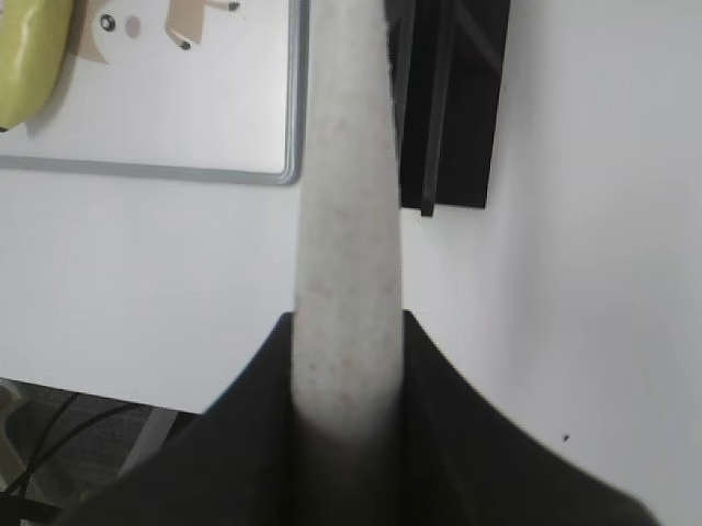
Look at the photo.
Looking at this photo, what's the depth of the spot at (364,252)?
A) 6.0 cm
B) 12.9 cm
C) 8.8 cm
C)
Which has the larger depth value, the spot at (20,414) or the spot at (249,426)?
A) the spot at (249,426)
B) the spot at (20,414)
B)
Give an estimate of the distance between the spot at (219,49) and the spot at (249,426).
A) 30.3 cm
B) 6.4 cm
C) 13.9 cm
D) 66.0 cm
A)
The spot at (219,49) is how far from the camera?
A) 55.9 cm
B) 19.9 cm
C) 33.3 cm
C)
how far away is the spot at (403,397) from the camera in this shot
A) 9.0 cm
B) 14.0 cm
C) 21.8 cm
A)
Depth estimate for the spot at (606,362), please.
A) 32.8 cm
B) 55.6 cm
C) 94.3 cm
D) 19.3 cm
A)
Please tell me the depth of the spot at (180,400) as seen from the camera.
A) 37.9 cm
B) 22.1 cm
A)
